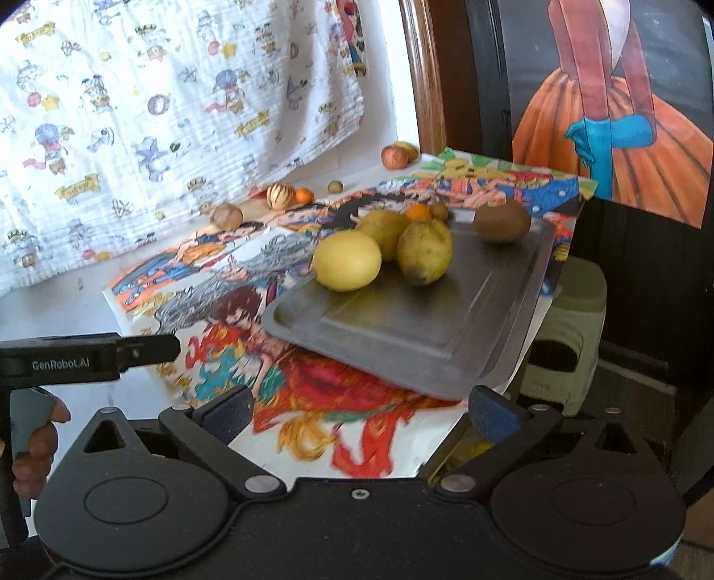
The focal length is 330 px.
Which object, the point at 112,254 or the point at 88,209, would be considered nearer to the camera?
the point at 88,209

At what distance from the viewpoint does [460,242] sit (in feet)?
1.149

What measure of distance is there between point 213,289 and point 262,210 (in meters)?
0.276

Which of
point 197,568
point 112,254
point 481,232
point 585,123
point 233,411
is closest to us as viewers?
point 197,568

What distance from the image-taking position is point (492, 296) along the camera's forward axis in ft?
0.856

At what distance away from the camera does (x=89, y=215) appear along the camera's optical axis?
34.2cm

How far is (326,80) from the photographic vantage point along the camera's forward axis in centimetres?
54.2

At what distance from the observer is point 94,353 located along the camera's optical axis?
0.126m

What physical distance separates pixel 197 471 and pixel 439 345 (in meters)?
0.191

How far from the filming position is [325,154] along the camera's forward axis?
64.2cm

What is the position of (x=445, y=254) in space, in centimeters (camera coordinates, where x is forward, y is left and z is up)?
(27.3, -7.0, 4.5)

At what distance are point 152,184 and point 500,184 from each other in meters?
0.519

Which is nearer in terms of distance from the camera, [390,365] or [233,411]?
[233,411]

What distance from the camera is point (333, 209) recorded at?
0.503 meters

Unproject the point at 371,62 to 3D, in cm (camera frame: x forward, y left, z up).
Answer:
(63.6, -2.4, 58.3)

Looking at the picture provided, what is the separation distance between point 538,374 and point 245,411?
2.876 feet

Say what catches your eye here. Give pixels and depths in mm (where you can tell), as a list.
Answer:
- green stool (570, 321): 668 mm
- small orange (418, 212)

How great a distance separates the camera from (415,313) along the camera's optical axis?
0.260 metres
